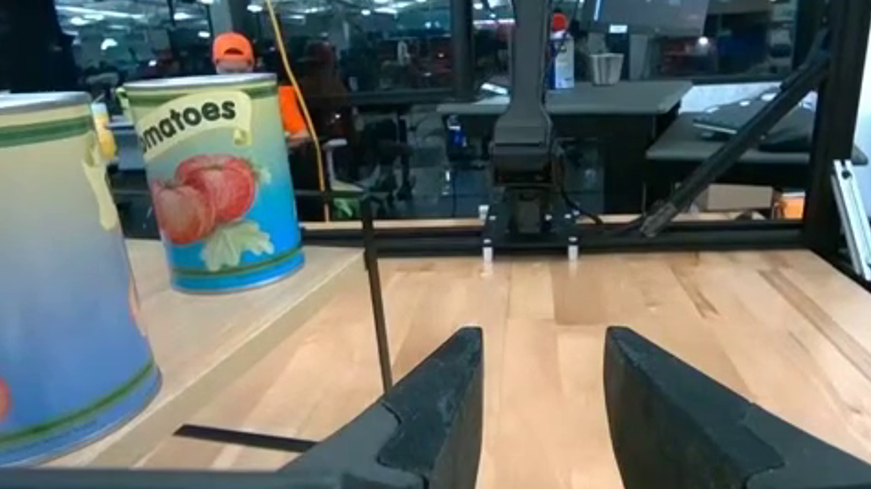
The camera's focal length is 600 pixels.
Operator: Could you tell me how long the can at (209,130) is in the real world? Measure in inches. Format: JSON
Robot: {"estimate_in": 3.8}
